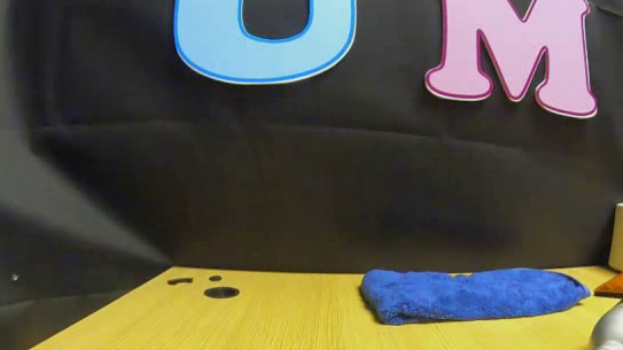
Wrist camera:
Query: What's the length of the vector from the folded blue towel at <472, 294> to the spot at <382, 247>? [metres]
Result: roughly 0.20 m
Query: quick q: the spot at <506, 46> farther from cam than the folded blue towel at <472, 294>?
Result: yep
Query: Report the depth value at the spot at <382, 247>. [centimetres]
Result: roughly 62 cm
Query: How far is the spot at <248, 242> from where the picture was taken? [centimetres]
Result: roughly 62 cm
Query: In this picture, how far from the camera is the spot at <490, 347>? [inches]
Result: roughly 13 in
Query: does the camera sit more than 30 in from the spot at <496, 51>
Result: nope
